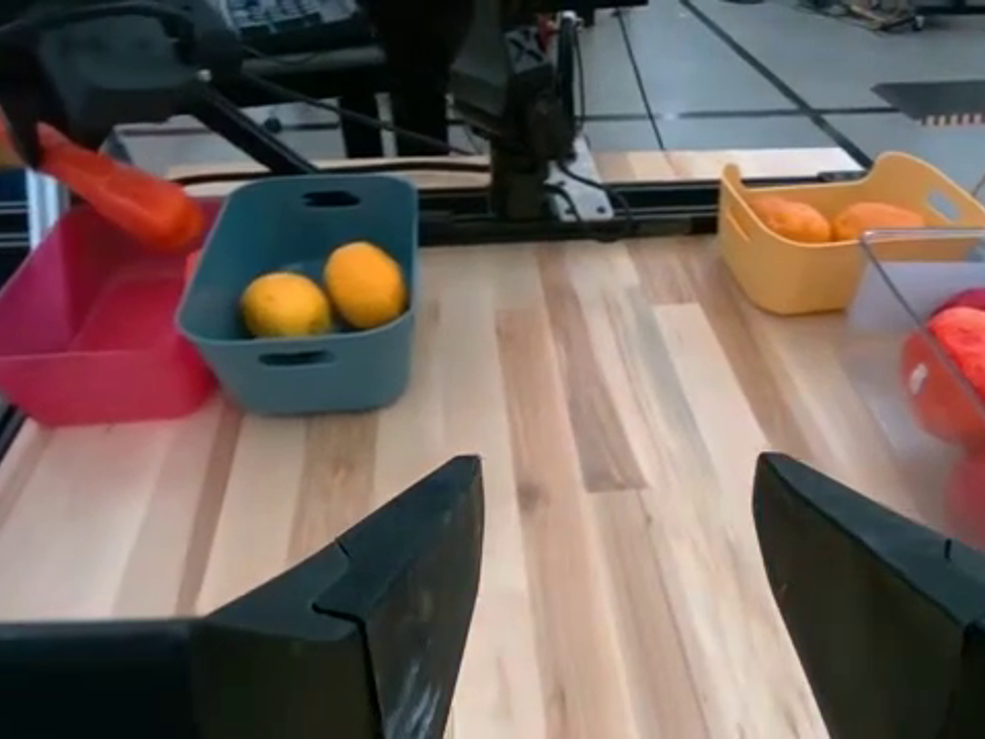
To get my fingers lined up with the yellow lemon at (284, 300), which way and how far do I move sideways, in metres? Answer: Close to 0.202 metres left.
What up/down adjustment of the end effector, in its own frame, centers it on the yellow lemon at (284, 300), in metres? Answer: The gripper should go 0.059 metres down.
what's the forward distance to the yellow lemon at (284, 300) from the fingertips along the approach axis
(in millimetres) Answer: Close to 357 millimetres.
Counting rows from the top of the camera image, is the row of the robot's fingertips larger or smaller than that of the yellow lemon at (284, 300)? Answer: The row number is larger for the robot's fingertips.
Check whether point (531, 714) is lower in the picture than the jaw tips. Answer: Yes.
